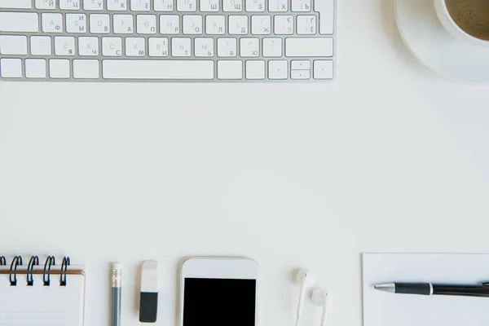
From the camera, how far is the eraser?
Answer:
557 mm
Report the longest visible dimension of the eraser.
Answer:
52 mm
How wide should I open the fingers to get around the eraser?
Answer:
14 mm
